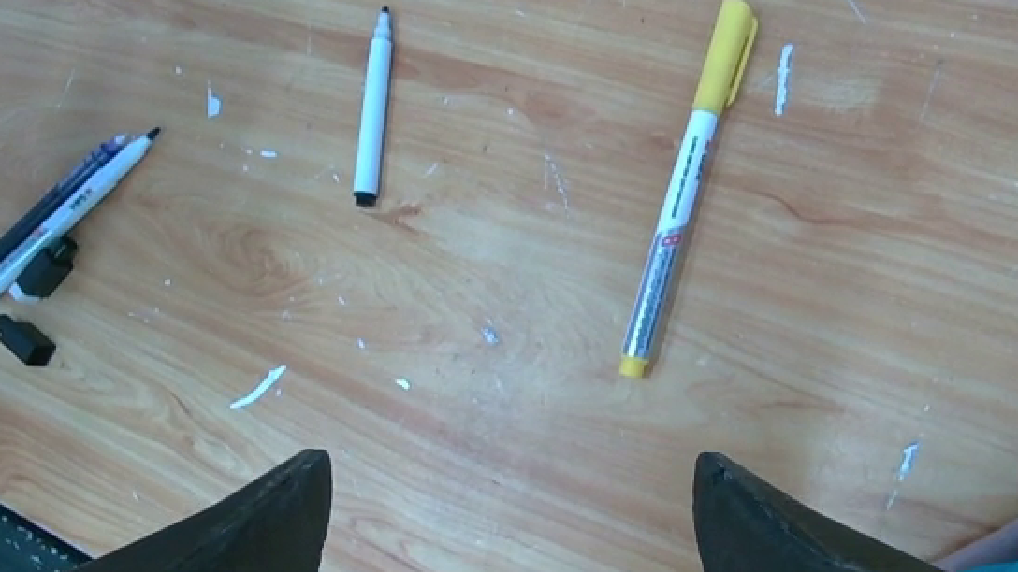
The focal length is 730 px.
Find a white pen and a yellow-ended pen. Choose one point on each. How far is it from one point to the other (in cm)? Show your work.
White pen: pixel (120, 165), depth ≈ 34.7 cm
Yellow-ended pen: pixel (736, 28), depth ≈ 26.0 cm
Gap in the image plane ≈ 27.1 cm
Depth gap = 34.7 - 26.0 = 8.7 cm
Total distance = √(gap in the image plane² + depth gap²) = √(27.1² + 8.7²) = 28.5 cm
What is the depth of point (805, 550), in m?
0.094
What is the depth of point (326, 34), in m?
0.323
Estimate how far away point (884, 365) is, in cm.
24.9
